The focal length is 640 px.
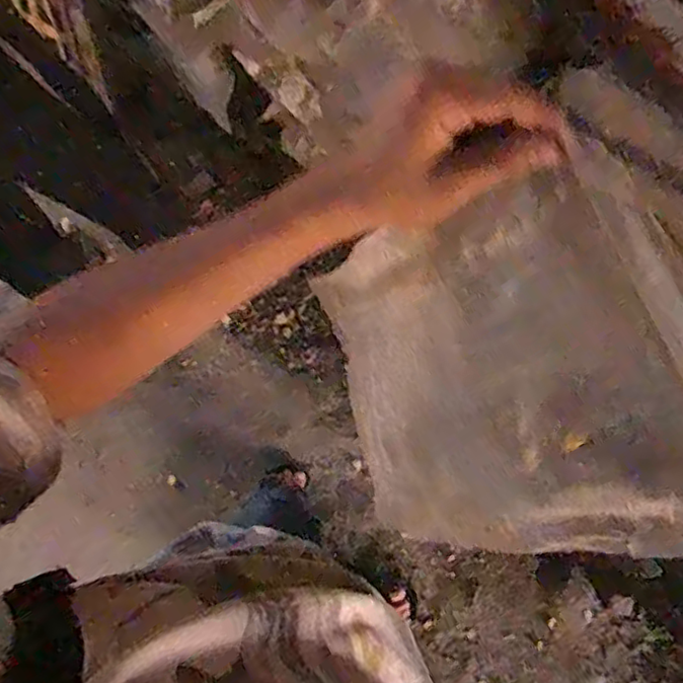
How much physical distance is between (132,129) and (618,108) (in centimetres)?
138.5

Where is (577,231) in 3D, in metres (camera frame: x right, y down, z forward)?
(0.133, -0.062, 0.352)

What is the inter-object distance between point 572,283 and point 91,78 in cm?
166.4

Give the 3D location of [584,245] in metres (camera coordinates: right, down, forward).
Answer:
(0.139, -0.054, 0.355)

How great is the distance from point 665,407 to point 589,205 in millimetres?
141

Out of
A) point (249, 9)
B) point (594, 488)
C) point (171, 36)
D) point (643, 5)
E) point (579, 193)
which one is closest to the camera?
point (579, 193)

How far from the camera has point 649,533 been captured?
1.437 feet

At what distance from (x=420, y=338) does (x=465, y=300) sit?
0.339ft

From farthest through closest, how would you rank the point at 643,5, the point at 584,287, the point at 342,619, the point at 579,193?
the point at 643,5 > the point at 342,619 > the point at 584,287 > the point at 579,193

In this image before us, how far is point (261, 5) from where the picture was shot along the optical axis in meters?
1.054

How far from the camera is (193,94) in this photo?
1645mm

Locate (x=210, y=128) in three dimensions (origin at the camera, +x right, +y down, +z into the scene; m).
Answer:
(-0.324, -0.536, 1.683)

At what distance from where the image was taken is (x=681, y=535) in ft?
1.383

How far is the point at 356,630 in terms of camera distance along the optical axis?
0.501m

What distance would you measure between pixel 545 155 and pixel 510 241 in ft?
0.188

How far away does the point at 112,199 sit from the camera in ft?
4.407

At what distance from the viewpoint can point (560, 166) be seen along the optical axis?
331mm

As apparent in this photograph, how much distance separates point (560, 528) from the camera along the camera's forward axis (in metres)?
0.502

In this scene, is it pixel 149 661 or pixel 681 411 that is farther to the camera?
pixel 681 411

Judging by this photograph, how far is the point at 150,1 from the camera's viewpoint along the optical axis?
4.851 ft

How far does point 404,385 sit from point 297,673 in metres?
0.295

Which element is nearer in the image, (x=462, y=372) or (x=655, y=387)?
(x=655, y=387)

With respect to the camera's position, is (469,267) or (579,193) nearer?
(579,193)
